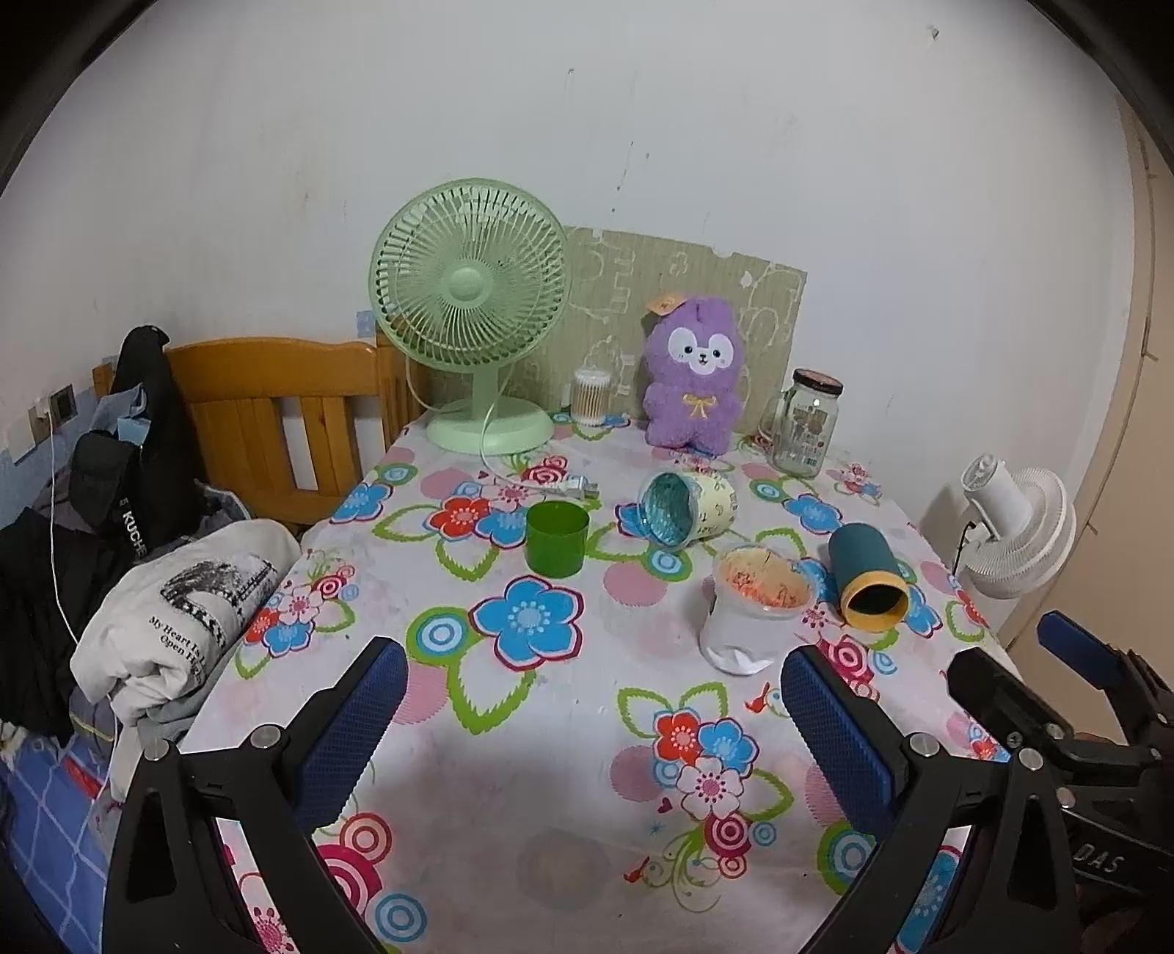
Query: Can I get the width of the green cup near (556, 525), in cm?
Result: approx. 5 cm
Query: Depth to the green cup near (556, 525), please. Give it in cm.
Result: approx. 39 cm
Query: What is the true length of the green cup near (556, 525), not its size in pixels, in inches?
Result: approx. 3 in
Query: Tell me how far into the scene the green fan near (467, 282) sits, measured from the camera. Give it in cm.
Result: approx. 39 cm
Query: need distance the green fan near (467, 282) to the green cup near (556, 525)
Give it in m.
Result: approx. 0.26 m
